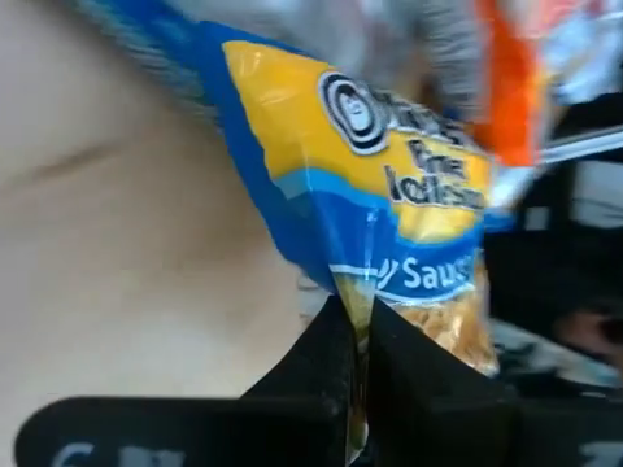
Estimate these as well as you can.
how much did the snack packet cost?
i can't tell the packet's price from the photo.
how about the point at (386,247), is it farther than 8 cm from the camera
Yes
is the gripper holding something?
yes, it's got hold of a shiny packet.
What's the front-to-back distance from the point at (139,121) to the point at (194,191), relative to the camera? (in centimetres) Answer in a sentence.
My estimate is 2.1 cm.
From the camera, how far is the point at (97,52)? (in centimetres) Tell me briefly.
Roughly 10.6 cm.
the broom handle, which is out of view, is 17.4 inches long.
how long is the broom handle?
the broom handle is 17.4 inches long.
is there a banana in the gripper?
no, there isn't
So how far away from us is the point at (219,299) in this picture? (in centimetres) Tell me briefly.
Depth: 15.9 cm.
